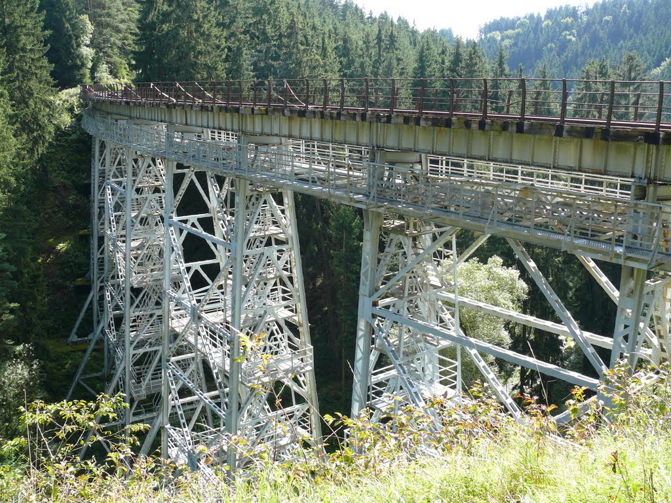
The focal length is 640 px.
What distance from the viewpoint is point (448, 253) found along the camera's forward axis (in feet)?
45.0

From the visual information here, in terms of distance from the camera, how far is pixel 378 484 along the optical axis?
533 centimetres

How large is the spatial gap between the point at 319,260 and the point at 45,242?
47.9 ft

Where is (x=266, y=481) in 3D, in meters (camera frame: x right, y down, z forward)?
(-0.61, 2.01, 5.64)

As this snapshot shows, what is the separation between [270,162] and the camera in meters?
13.7

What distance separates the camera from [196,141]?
15836mm

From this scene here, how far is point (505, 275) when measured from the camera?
84.9 ft

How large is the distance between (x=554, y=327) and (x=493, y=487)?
6.05 meters

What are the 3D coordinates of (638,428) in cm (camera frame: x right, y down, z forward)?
(277, 162, 588)

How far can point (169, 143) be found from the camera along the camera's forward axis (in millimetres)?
17797

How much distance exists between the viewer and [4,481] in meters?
6.76

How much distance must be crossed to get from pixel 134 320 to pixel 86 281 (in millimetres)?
8769

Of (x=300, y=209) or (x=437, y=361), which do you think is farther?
(x=300, y=209)

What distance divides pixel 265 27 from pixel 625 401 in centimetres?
5169

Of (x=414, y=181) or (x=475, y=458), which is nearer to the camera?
(x=475, y=458)

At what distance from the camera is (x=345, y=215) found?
30.5 meters

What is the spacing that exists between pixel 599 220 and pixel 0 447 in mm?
8352

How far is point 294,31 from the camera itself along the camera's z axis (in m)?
45.7

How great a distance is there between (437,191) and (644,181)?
129 inches

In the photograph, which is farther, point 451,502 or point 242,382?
point 242,382

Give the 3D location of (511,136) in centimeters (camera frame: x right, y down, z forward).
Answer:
(264, -173, 966)

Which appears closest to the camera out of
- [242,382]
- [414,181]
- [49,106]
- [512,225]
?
[512,225]

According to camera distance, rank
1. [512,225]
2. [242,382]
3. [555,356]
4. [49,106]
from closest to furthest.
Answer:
[512,225]
[242,382]
[555,356]
[49,106]
